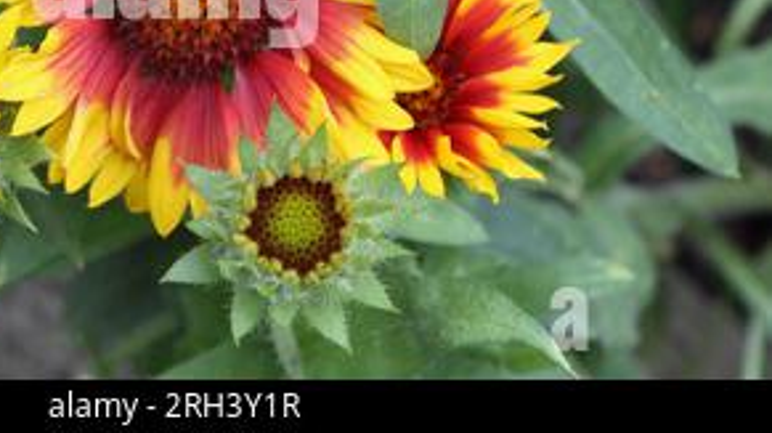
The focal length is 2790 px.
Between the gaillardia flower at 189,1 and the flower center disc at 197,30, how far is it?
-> 0.6 cm
